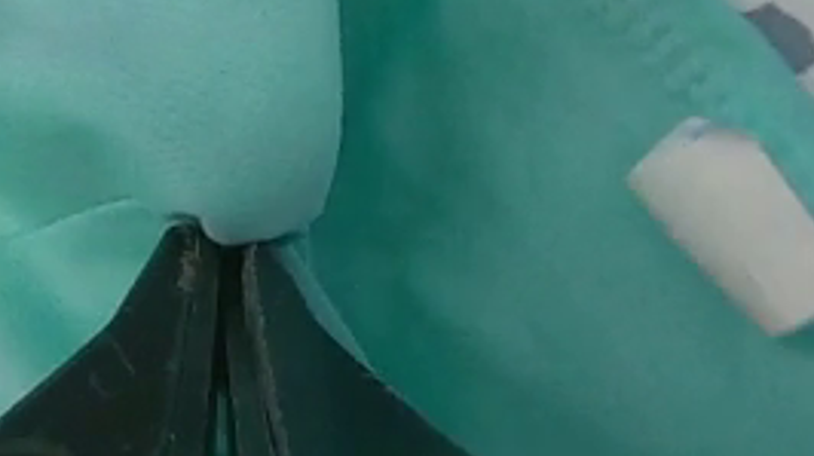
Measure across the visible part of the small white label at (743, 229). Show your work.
Actual span ≈ 1.5 cm
Endpoints: (699, 265), (793, 191)
Span in pixels = √((793 - 699)² + (265 - 191)²) = 120 px
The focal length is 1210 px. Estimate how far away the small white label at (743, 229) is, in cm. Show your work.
Depth = focal length · actual span / span in pixels = 1210 · 1.5 / 120 = 15.1 cm
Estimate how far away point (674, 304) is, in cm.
15.6
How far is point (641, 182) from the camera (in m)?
0.156
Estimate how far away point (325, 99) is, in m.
0.153
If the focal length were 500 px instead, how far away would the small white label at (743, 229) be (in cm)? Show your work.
Depth = focal length · actual span / span in pixels = 500 · 1.5 / 120 = 6.2 cm
